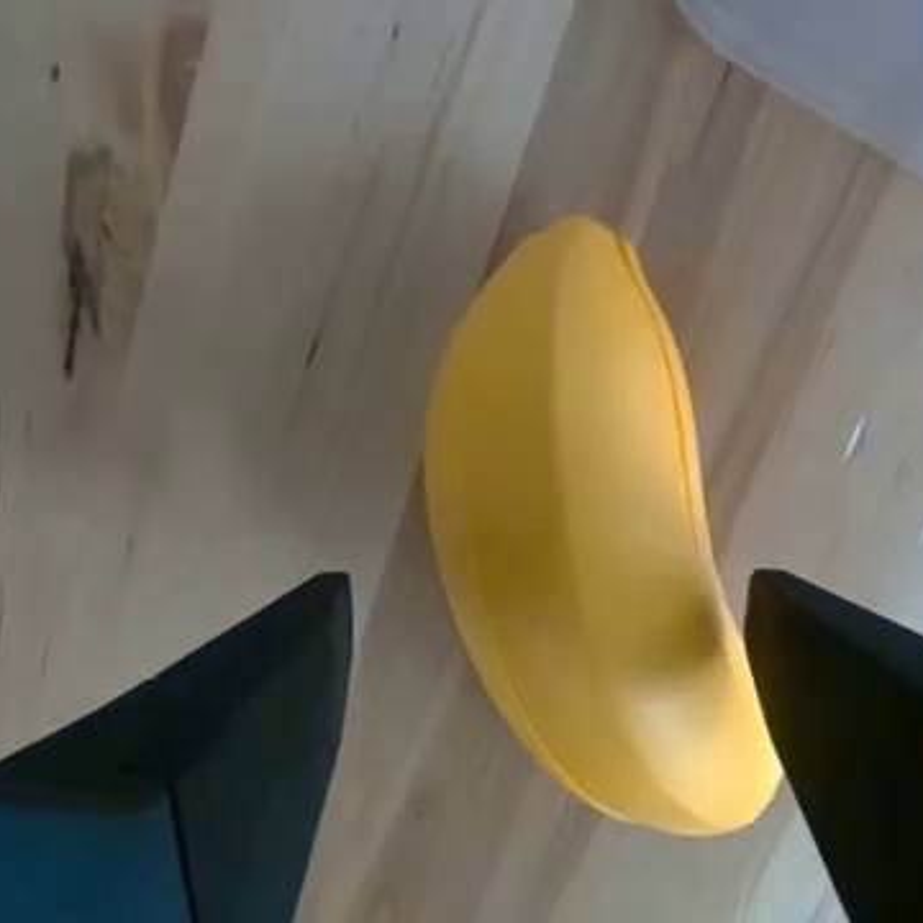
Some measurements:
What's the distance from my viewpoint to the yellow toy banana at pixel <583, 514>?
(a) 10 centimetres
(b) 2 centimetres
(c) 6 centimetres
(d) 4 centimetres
a
